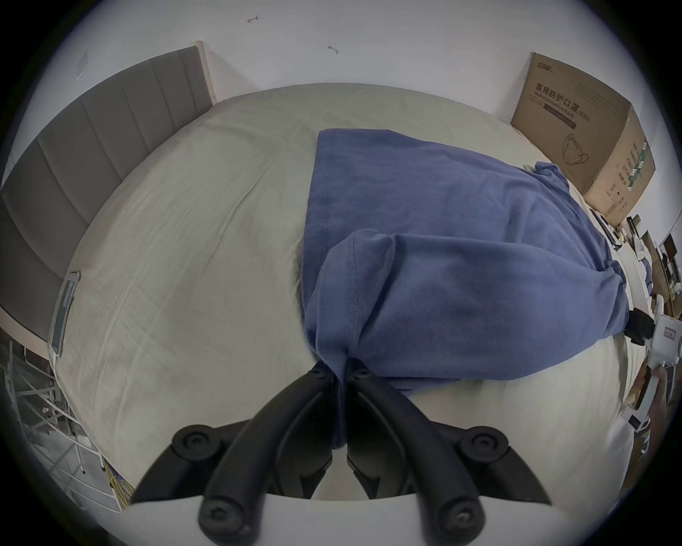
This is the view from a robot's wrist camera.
Depth to the surface at (374,131), please. Answer: around 26 cm
Depth to the surface at (270,317), please. Answer: around 13 cm
Depth to the surface at (411,257), please. Answer: around 14 cm
